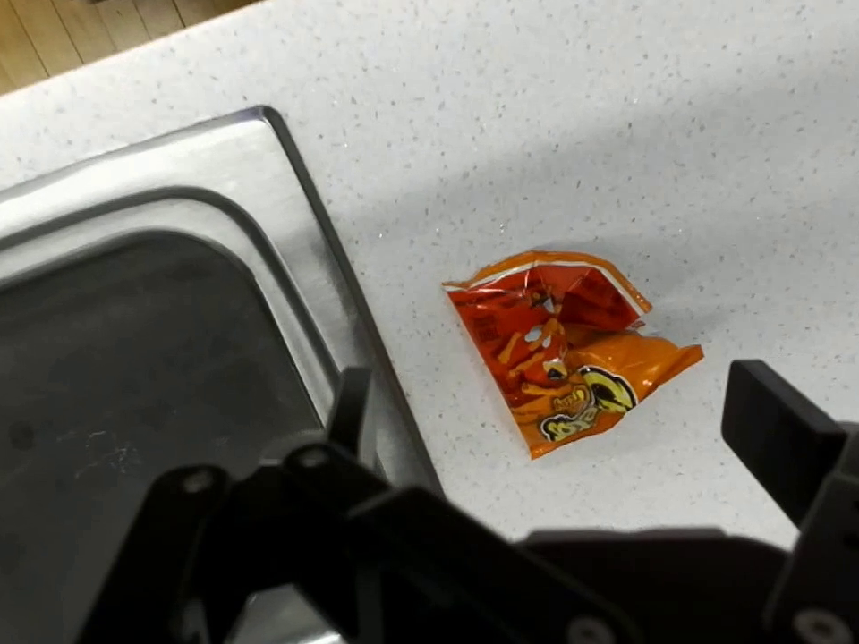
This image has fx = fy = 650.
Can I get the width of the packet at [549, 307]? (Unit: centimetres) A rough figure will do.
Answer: 9 centimetres
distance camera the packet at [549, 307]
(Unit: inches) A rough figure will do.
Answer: Depth: 13 inches.
